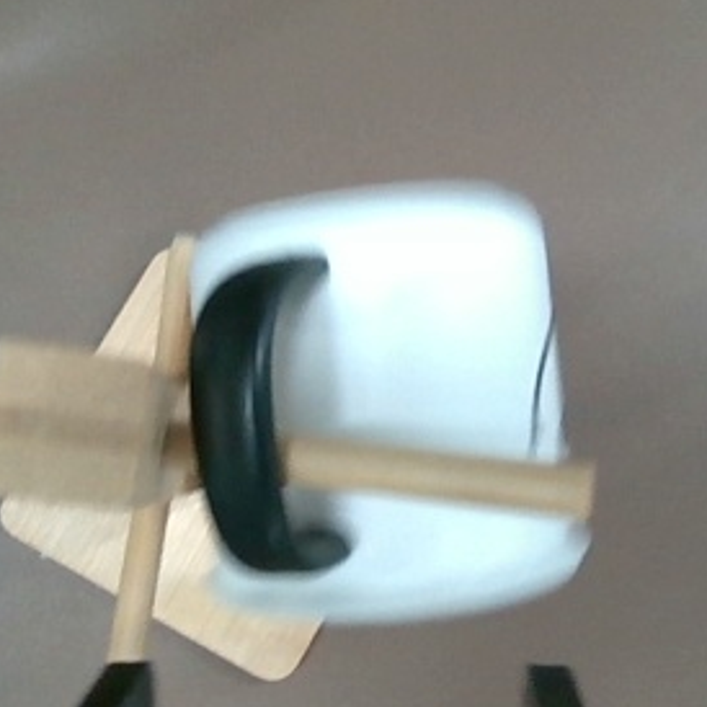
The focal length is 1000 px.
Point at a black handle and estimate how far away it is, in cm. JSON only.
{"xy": [233, 432], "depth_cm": 16.8}
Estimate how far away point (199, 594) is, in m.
0.482
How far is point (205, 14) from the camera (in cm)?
52.1
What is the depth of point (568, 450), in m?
0.515
